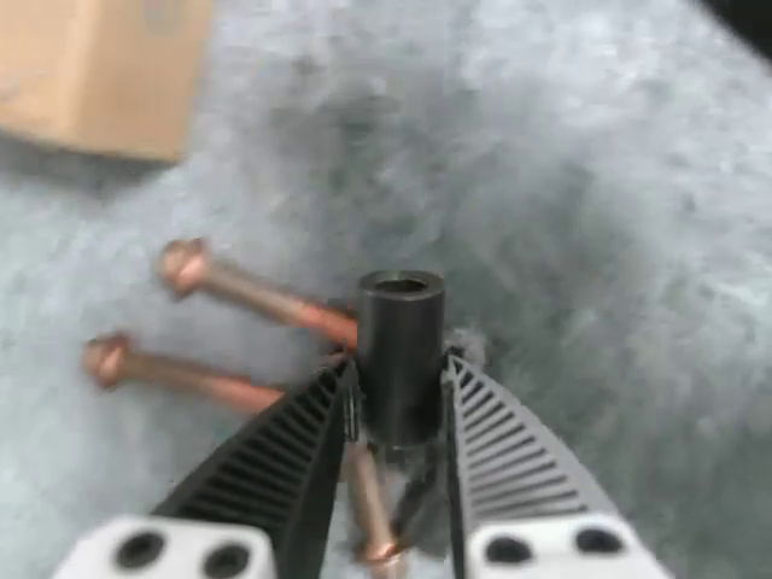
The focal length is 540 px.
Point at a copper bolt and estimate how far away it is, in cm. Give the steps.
Position in the image: (113, 362)
Opposite edges: (85, 355), (273, 387)
Size in the image = sqrt((273 - 85)^2 + (387 - 355)^2) = 191 px
Real size: about 6.1 cm
Distance from the camera = focal length * real size / size in the image = 540 * 6.1 / 191 = 17.2 cm
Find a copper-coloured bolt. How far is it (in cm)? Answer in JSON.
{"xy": [381, 554], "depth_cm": 17.1}
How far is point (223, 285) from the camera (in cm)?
17.1
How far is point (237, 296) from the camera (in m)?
0.17
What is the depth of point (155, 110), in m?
0.16
